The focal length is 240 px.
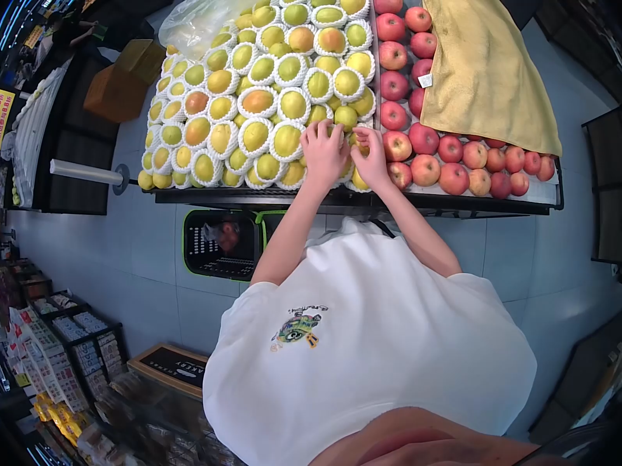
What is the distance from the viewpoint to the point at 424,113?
50.0 centimetres

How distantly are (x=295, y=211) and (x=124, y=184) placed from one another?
25.73 inches

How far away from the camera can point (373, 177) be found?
0.485m

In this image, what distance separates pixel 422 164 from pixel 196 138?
1.895ft

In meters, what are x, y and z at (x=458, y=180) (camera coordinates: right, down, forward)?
(0.377, -0.129, 0.516)

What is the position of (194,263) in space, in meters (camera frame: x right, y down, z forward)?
(-0.671, 0.187, 1.270)

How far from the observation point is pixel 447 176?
53.3cm

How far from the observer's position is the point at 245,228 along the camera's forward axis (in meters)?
1.650

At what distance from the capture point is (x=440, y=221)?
77.52 inches

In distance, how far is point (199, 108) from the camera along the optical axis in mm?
521

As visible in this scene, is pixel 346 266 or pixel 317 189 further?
pixel 317 189

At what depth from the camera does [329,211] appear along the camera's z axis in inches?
56.63

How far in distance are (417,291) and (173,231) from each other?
185.9cm

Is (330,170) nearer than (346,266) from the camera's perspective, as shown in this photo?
No

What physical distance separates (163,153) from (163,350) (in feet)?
5.515

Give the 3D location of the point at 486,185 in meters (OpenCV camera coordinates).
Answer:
(0.476, -0.120, 0.513)

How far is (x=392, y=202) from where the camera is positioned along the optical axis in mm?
487

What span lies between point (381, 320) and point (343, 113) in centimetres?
46.5

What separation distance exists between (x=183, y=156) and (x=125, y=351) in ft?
7.931

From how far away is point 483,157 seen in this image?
19.93 inches
